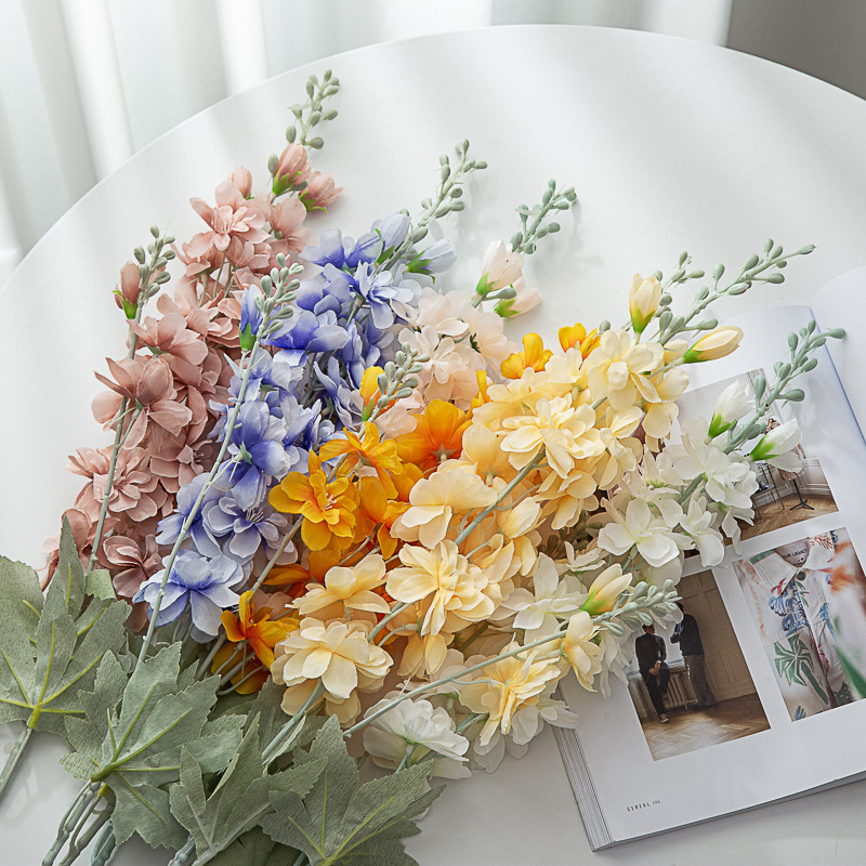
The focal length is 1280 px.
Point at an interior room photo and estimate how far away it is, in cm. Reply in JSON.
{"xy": [682, 691], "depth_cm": 64.6}
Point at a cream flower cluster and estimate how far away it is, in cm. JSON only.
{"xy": [519, 527], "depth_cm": 59.9}
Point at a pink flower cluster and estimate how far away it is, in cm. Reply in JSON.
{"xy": [183, 365], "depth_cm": 63.7}
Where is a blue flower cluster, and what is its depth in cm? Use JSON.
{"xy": [291, 405], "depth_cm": 60.8}
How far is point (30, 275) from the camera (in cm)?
74.0
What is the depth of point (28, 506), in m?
0.687
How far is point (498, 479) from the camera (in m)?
0.609
